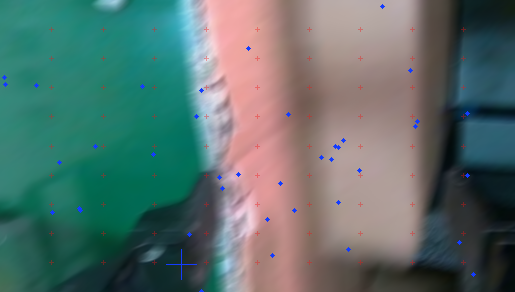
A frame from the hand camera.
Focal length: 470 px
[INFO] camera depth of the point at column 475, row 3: 34.8 centimetres
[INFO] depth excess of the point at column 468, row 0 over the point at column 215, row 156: 18.3 centimetres
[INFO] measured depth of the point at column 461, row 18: 35.6 centimetres
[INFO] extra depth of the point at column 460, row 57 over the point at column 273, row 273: 15.4 centimetres
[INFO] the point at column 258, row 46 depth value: 18.4 centimetres
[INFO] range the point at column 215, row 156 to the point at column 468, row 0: 27.7 centimetres
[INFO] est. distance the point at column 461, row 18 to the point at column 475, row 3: 1.4 centimetres
